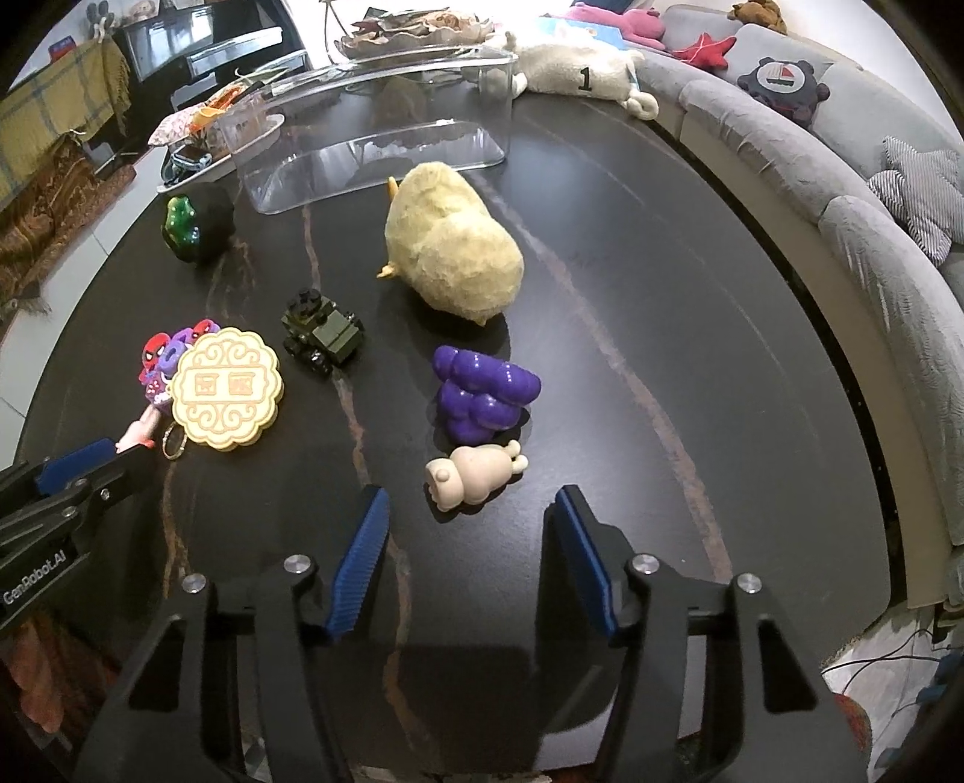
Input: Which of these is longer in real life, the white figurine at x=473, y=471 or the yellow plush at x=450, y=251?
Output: The yellow plush.
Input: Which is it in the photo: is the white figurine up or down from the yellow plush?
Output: Down.
